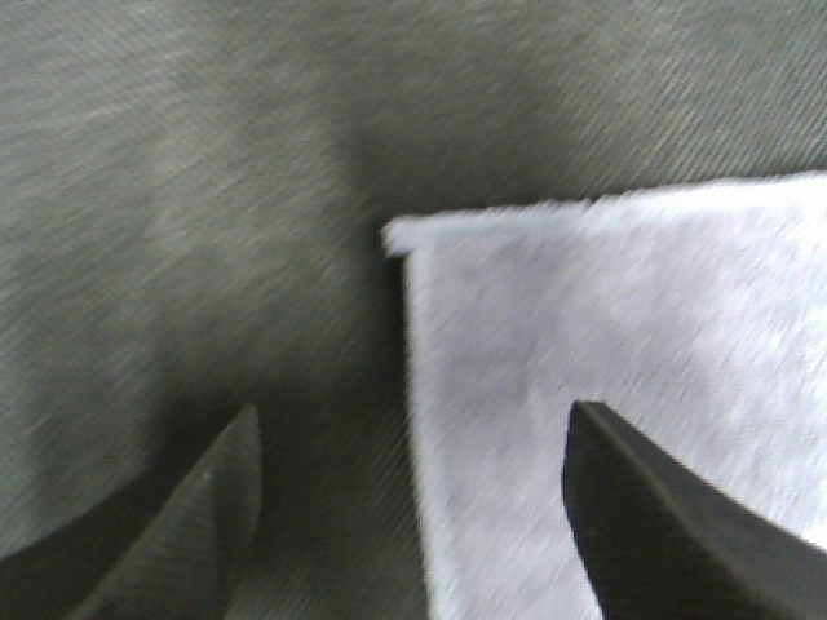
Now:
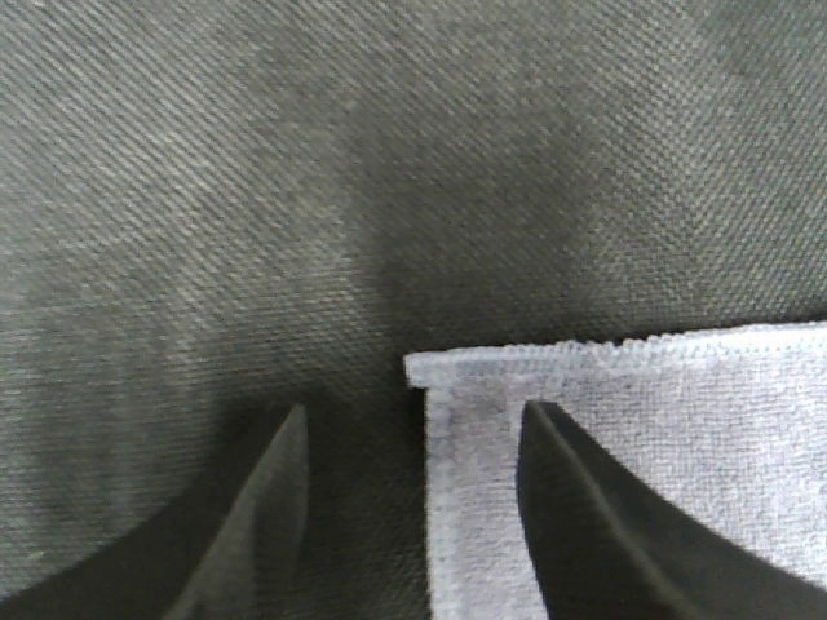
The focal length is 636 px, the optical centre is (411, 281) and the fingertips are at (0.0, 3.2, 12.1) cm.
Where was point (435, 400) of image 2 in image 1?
[413, 269]
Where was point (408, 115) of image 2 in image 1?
out of view
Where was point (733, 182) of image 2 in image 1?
[698, 44]
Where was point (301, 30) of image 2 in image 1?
out of view
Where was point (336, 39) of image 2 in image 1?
out of view
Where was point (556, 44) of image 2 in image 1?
out of view
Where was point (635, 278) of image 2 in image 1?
[609, 138]
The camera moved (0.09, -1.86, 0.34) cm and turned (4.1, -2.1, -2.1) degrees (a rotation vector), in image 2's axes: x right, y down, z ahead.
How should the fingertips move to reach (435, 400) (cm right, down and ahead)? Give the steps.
Same point in image 1: (413, 269)
Lens distortion: small
Without the rotation = (413, 269) rotated by (-4.1, 2.1, 2.1) degrees = (436, 315)
Disparity in y = 315 - 400 = -85 px
Pixels from centre = 315 - 281 = 34 px
Depth = (focal length * move down - pixels from centre * move ahead) / disparity = (636 * (-1.86) - 34 * 0.34) / (-85) = (-1182.96 - 11.56) / (-85) = -1194.52 / (-85) = 14.1 cm
Right of the camera = (x - centre x) * depth / focal length = (435 - 411) * 14.1 / 636 = 0.5 cm
Down from the camera = (y - centre y) * depth / focal length = (400 - 281) * 14.1 / 636 = 2.6 cm
Offset = (right, down, depth) - fingertips = (0.5, 2.6, 14.1) - (0.0, 3.2, 12.1) = (0.5, -0.6, 2.0) cm
Between the fingers? no
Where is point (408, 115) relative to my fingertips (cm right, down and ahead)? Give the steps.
Same point in image 1: out of view, so can't triangulate
Depth ≈ 13.7 cm
Right of the camera = (x - centre x) * depth / focal length = (408 - 411) * 13.7 / 636 = -0.1 cm
Down from the camera = (y - centre y) * depth / focal length = (115 - 281) * 13.7 / 636 = -3.6 cm
Offset = (right, down, depth) - fingertips = (-0.1, -3.6, 13.7) - (0.0, 3.2, 12.1) = (-0.1, -6.8, 1.6) cm
Between the fingers? no
